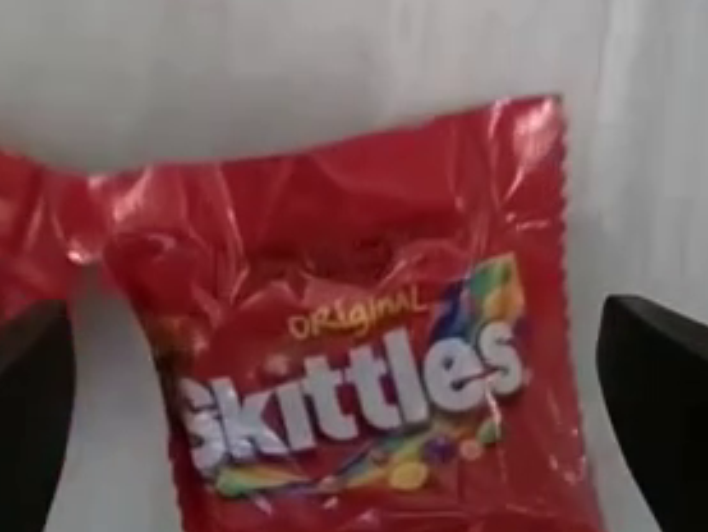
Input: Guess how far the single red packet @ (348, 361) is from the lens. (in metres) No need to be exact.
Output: 0.12 m
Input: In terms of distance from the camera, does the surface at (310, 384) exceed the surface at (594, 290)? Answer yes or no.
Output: no
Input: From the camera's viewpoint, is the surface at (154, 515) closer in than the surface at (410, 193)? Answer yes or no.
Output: no
